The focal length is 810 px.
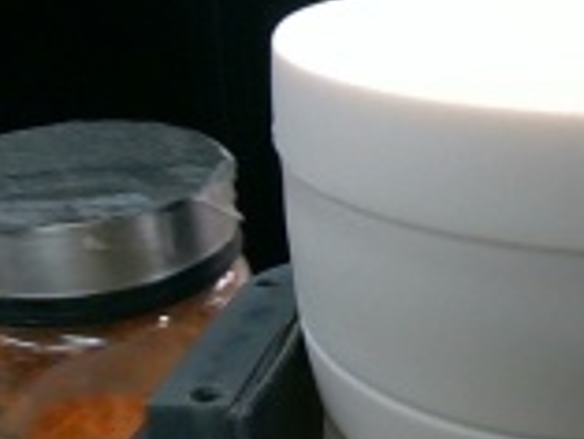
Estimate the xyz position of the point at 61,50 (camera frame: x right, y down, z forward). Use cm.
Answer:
(-35.0, -26.5, 140.9)

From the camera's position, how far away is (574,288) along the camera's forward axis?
4.7 cm

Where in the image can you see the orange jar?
(76,299)

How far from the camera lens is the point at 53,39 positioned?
1395 mm

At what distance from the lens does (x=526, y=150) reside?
0.045 m

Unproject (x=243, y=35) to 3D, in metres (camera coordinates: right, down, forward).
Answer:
(-0.064, -0.274, 1.270)

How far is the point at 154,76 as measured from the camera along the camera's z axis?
145.9cm

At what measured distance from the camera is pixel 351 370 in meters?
0.062

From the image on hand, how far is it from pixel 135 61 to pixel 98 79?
68 millimetres

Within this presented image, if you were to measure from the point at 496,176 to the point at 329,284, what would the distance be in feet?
0.060

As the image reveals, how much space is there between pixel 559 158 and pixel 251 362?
0.139 feet

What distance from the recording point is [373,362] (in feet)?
0.193

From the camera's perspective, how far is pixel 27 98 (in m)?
1.383

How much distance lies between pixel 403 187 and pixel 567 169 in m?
0.010

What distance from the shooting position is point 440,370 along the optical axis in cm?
5.4
